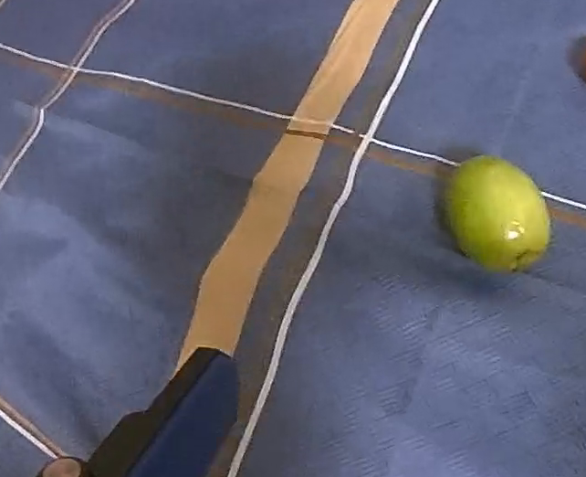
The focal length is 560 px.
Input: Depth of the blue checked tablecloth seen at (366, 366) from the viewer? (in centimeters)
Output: 22.1 centimeters.
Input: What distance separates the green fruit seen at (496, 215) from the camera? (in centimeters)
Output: 19.9 centimeters.
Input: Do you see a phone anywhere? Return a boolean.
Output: False
